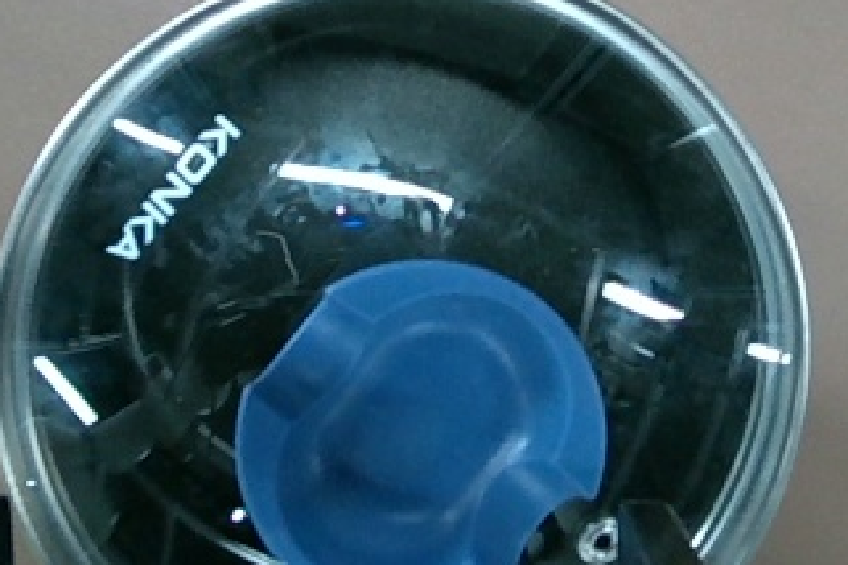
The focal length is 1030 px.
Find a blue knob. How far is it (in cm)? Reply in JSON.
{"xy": [424, 431], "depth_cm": 17.3}
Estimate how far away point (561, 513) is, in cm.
17.7
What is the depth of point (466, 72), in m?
0.218
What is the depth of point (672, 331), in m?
0.229
